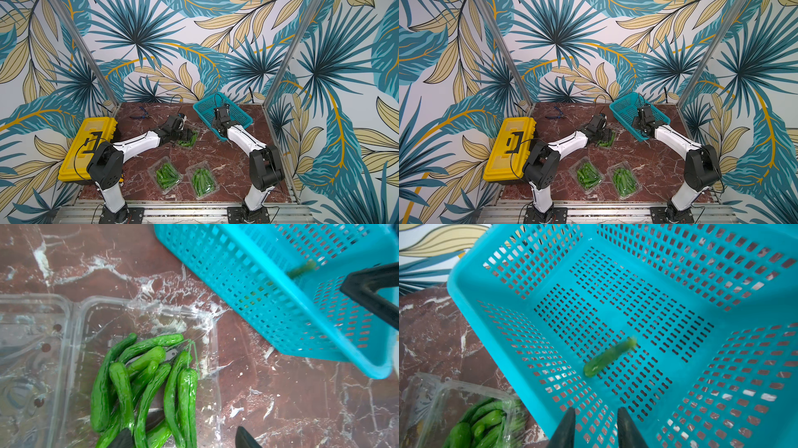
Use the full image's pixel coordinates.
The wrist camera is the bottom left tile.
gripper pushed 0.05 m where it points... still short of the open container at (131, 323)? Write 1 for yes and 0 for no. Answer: 1
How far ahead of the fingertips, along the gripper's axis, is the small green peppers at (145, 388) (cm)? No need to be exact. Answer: 7 cm.
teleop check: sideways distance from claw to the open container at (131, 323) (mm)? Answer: 66 mm to the left.
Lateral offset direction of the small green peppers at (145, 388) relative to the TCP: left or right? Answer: Left.
